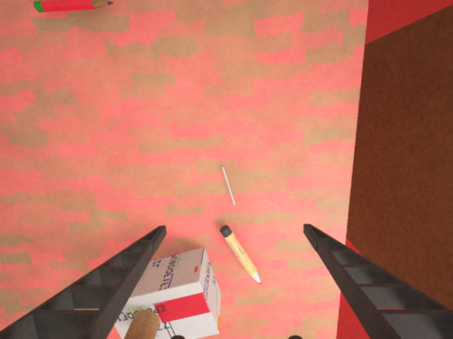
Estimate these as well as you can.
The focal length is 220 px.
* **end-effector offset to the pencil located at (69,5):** 187 millimetres left, 209 millimetres up and 125 millimetres forward.
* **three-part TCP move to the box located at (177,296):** 71 millimetres left, 140 millimetres down and 89 millimetres forward.
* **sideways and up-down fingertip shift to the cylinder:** 107 millimetres left and 161 millimetres down.
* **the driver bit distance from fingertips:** 149 millimetres.
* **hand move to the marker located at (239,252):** 10 millimetres right, 111 millimetres down and 145 millimetres forward.
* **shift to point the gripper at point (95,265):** 219 millimetres left and 147 millimetres down.
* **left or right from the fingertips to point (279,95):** Right.
